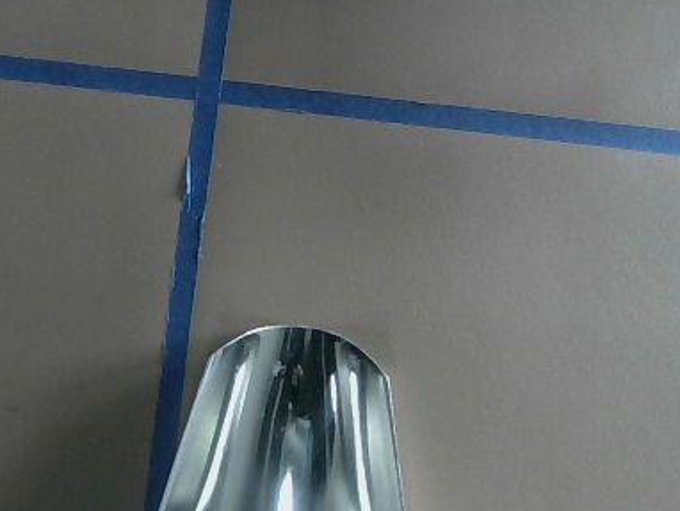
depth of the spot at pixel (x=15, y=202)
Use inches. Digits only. 13
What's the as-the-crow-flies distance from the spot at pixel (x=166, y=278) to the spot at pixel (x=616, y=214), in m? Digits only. 0.19
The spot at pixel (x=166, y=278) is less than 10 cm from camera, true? no
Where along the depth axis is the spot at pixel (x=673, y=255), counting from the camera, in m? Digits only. 0.34
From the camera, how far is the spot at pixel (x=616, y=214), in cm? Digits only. 34
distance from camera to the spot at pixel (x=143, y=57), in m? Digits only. 0.33
